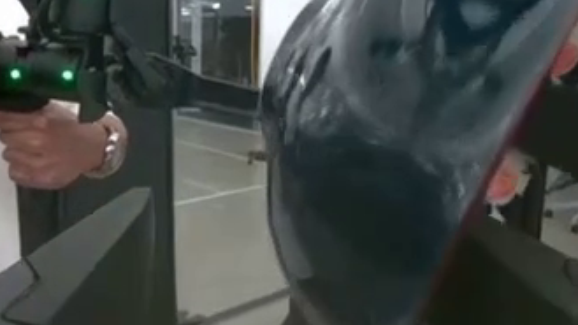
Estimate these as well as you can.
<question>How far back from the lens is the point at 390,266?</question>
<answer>Roughly 9.4 cm.</answer>
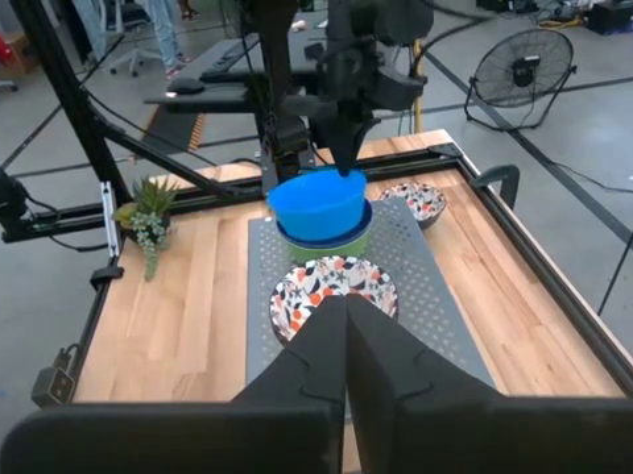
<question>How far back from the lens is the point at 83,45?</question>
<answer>Roughly 463.9 cm.</answer>
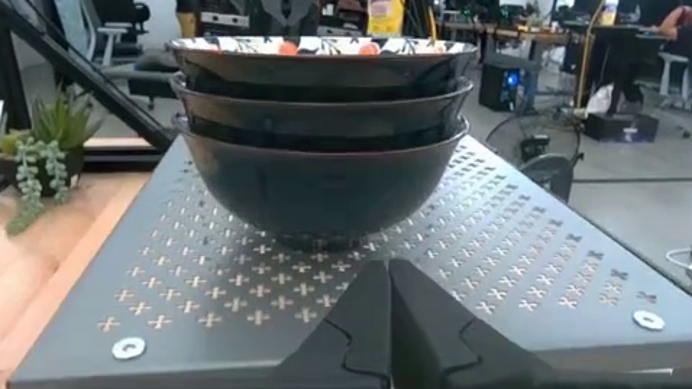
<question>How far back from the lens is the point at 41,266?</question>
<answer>Roughly 45.6 cm.</answer>
